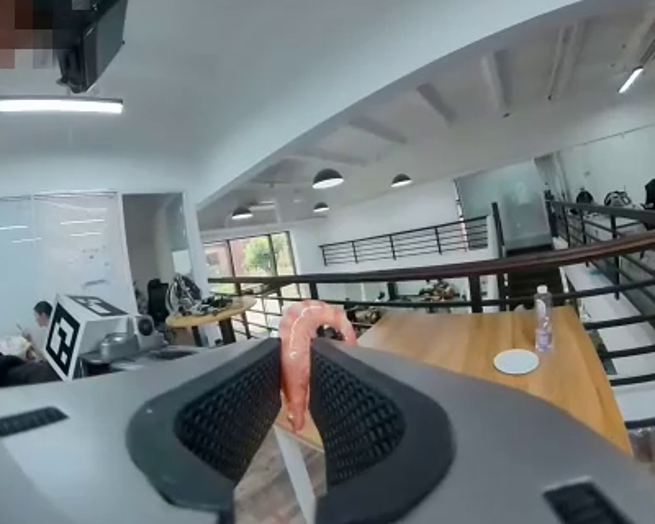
Seen from the camera, the spot at column 223, row 102 lies at a depth of 1.9 metres.
The spot at column 483, row 95 has a depth from the camera of 3.3 metres.
The distance from the camera to the spot at column 274, row 262 is 6.7 metres.
From the spot at column 274, row 262 to the spot at column 223, row 102 it is 5.0 metres.
